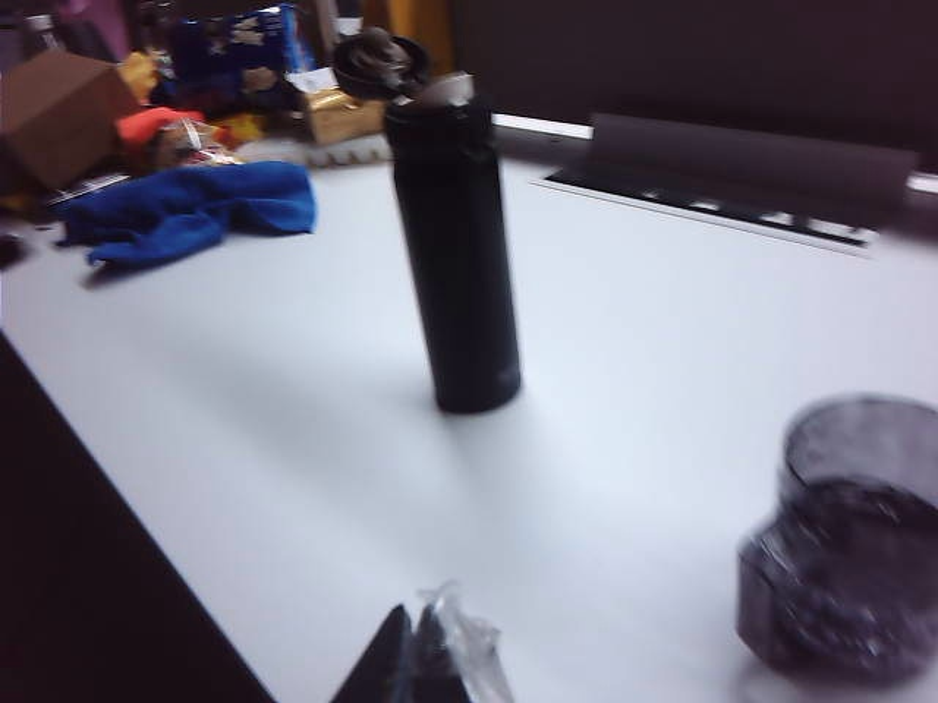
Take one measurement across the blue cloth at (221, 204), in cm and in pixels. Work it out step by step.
Actual size ≈ 30.7 cm
Endpoints: (64, 239), (311, 185)
Apparent size = √((311 − 64)² + (239 − 185)²) = 253 px
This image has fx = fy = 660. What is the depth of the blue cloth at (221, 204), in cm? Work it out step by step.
Distance = focal length × actual size ÷ apparent size = 660 × 30.7 ÷ 253 = 80.1 cm
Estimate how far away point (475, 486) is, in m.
0.397
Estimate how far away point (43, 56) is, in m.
0.963
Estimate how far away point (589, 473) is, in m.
0.393
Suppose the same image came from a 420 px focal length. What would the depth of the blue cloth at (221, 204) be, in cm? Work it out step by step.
Distance = focal length × actual size ÷ apparent size = 420 × 30.7 ÷ 253 = 51.0 cm
